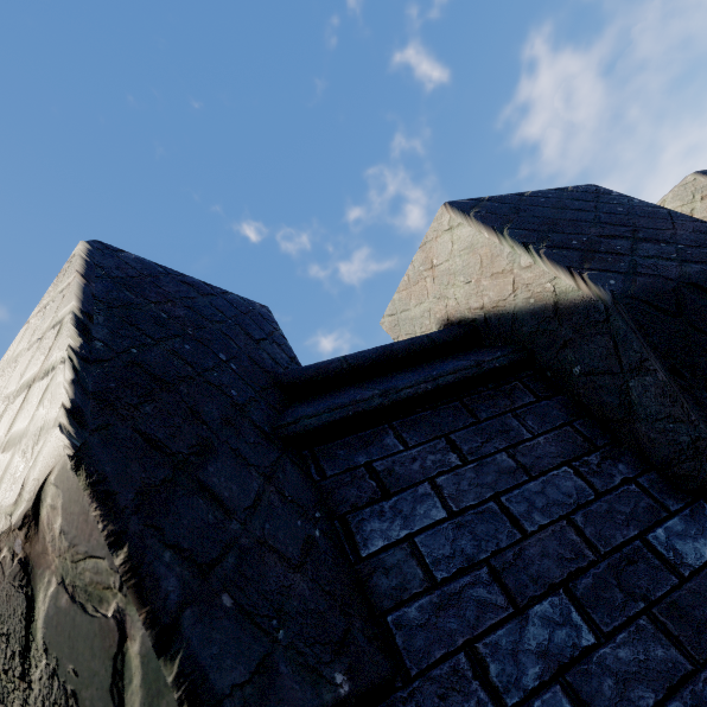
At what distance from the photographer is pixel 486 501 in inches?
53.8

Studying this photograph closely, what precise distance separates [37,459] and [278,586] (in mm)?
629

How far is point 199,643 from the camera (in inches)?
26.1

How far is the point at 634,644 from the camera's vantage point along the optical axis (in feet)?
3.46

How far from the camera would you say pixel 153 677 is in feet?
2.07

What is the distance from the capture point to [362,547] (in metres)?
1.21

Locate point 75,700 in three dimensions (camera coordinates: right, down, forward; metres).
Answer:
(-0.53, 0.66, 0.70)

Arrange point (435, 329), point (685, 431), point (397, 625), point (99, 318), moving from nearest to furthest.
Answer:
1. point (397, 625)
2. point (99, 318)
3. point (685, 431)
4. point (435, 329)

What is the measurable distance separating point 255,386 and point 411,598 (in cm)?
98

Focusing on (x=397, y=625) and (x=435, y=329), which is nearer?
(x=397, y=625)

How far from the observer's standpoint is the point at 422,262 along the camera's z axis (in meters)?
2.59

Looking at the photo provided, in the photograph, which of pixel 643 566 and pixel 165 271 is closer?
pixel 643 566

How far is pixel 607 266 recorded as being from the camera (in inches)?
67.7

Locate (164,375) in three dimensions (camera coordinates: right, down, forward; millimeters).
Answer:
(-609, 72, 1205)

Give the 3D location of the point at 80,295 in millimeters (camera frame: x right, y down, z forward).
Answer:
(-917, -192, 1260)

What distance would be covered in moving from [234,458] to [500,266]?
160cm

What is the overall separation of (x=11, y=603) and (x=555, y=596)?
1.42m

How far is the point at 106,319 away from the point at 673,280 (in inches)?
87.6

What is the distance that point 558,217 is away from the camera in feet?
7.16

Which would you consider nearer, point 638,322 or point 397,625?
point 397,625

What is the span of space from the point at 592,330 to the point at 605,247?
545 mm

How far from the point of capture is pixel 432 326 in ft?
8.72

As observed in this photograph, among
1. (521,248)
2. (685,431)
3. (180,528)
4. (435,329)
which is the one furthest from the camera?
(435,329)
